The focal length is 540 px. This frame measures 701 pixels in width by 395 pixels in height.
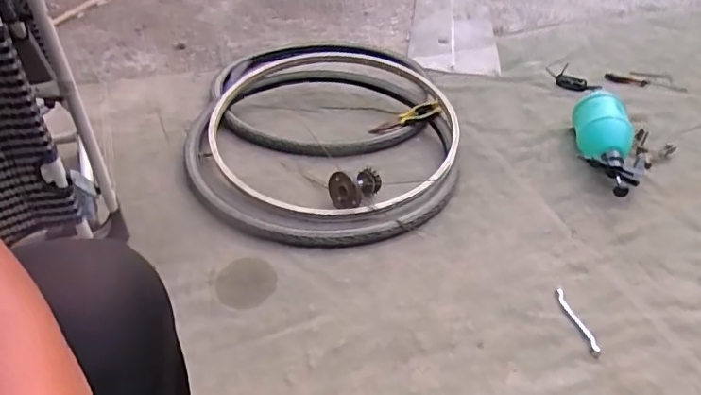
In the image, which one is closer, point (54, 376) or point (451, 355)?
point (54, 376)

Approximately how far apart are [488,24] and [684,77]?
57.9cm

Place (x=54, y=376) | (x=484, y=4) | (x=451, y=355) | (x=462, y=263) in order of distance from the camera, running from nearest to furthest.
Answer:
(x=54, y=376), (x=451, y=355), (x=462, y=263), (x=484, y=4)

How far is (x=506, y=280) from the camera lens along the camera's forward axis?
0.99 meters

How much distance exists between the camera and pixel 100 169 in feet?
3.15

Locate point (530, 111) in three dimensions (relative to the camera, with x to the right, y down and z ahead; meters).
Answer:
(0.470, -0.226, 1.415)

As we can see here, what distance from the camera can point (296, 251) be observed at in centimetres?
106.9

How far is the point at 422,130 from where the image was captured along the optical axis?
1.33 m

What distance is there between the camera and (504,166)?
123.0 cm

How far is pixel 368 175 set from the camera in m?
1.15

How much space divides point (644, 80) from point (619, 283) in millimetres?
776

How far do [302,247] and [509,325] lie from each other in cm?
41.1

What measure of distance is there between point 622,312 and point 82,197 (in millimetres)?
919

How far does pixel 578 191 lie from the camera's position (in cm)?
118.1

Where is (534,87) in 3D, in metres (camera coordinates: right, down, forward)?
(0.507, -0.304, 1.494)

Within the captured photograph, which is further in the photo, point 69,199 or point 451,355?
point 451,355

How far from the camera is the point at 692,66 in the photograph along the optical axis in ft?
5.14

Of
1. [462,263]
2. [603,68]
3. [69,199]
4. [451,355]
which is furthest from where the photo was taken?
[603,68]

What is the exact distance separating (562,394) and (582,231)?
37.5cm

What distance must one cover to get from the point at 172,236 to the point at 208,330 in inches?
11.85

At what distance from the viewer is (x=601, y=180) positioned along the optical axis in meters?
1.20

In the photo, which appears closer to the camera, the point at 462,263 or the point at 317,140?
the point at 462,263

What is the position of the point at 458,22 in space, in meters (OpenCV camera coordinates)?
(0.345, -0.558, 1.725)
